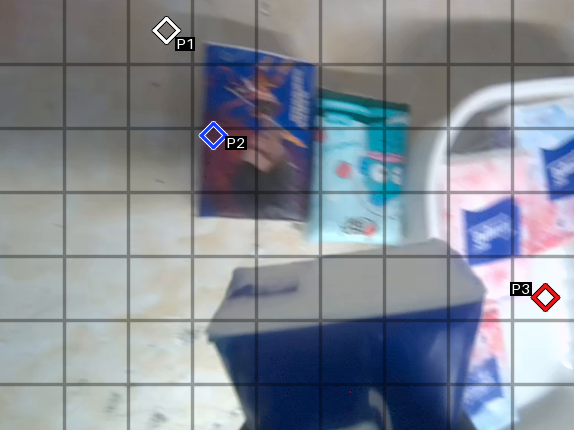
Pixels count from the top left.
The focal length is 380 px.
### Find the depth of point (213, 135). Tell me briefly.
Around 17.9 centimetres.

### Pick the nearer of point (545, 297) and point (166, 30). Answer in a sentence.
Point (166, 30) is closer to the camera.

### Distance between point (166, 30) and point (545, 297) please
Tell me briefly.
Close to 29.5 centimetres.

